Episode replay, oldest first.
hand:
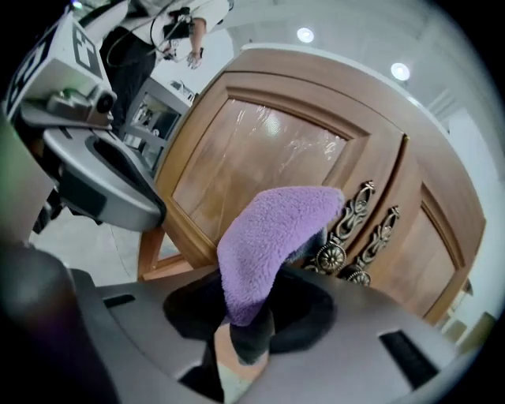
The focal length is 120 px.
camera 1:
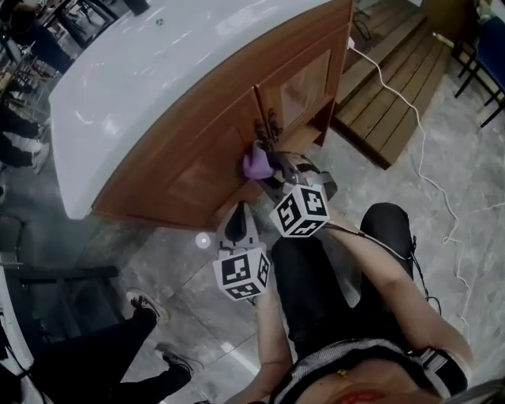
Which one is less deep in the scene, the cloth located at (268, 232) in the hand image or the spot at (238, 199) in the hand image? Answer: The cloth located at (268, 232) in the hand image
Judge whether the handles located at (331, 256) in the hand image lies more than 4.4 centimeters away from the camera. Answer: Yep
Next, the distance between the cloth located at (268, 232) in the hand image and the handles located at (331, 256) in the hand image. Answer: 5.2 centimeters
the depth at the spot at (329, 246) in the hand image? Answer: 7.8 centimeters
